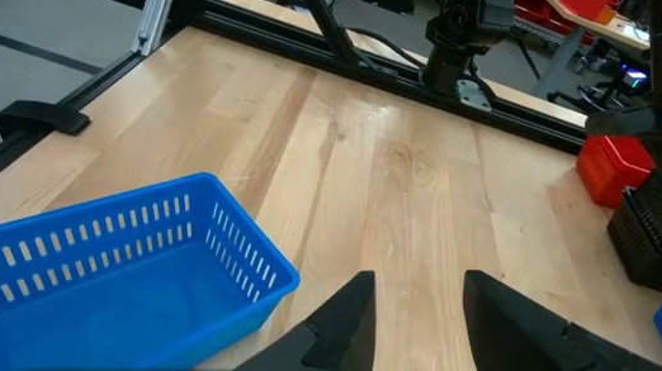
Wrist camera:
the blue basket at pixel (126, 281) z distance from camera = 26.9 centimetres.
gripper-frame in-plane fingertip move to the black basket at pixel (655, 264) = Right: 27.3 centimetres / down: 14.0 centimetres.
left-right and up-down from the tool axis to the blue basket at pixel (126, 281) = Left: 18.0 centimetres / down: 7.9 centimetres.
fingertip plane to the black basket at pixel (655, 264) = 28.4 centimetres.
